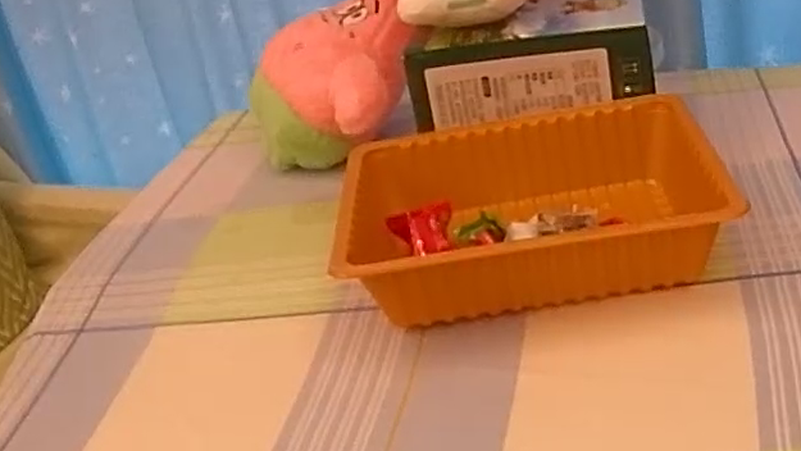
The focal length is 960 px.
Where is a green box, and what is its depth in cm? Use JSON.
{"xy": [531, 74], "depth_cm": 78.1}
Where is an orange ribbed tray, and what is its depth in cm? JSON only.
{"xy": [531, 286], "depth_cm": 64.4}
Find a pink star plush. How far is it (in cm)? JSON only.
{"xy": [338, 68], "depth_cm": 85.7}
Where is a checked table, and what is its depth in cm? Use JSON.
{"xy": [646, 408], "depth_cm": 57.3}
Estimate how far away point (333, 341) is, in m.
0.674
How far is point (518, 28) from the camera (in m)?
0.788
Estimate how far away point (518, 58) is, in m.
0.775
